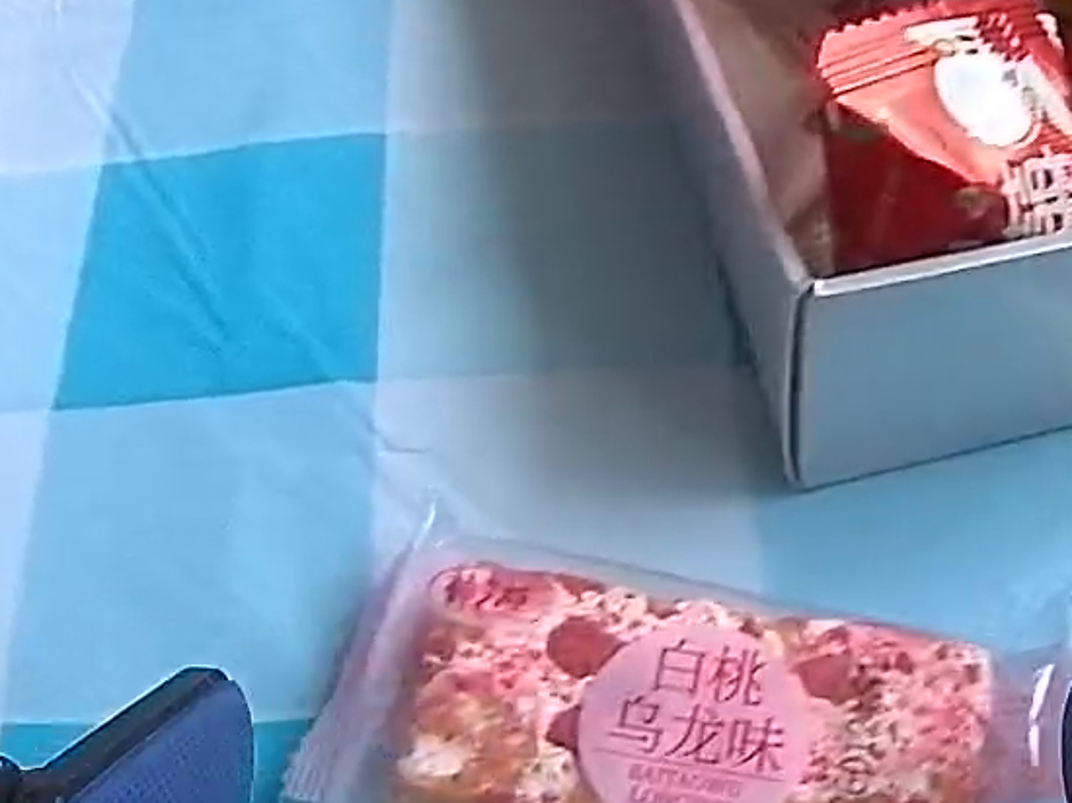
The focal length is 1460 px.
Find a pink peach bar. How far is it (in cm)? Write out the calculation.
Position in the image: (501, 655)
Edge pixels: (399, 686), (980, 783)
Size in pixels = sqrt((980 - 399)**2 + (783 - 686)**2) = 589 px
True size ~ 7.2 cm
Depth = focal length * true size / size in pixels = 1460 * 7.2 / 589 = 17.8 cm
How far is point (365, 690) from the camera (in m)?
0.192
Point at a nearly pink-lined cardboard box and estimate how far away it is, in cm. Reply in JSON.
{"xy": [903, 365], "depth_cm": 19.8}
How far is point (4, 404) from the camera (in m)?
0.228
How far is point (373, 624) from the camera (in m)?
0.202
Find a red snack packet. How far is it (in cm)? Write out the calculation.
Position in the image: (946, 102)
Edge pixels: (928, 3), (976, 244)
Size in pixels = sqrt((976 - 928)**2 + (244 - 3)**2) = 246 px
True size ~ 3.3 cm
Depth = focal length * true size / size in pixels = 1460 * 3.3 / 246 = 19.6 cm
